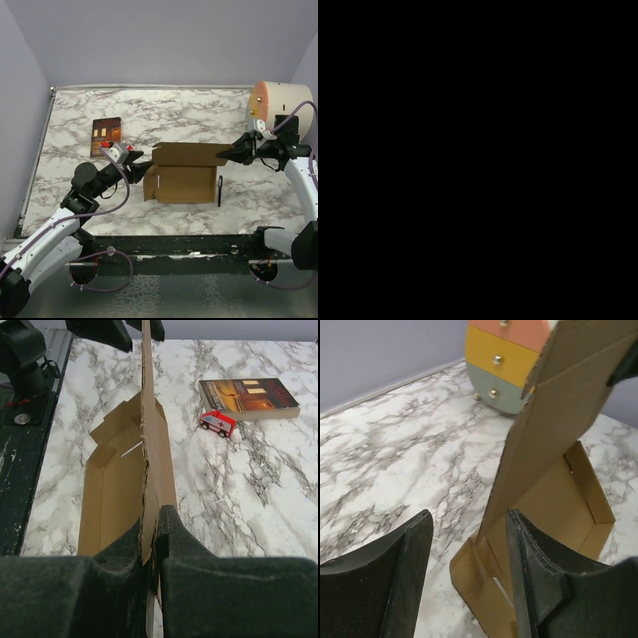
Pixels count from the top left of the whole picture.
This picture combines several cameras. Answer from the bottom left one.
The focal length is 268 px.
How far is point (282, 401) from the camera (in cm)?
57.6
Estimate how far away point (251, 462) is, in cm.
49.9
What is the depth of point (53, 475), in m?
0.456
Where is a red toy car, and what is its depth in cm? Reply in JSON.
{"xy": [217, 423], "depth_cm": 51.8}
